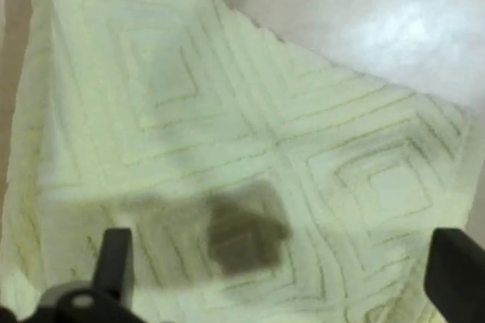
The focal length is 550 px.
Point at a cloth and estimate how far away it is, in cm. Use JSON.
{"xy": [282, 170], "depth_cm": 25.2}
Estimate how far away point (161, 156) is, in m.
0.242
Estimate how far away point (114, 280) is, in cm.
12.6
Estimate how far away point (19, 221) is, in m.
0.262
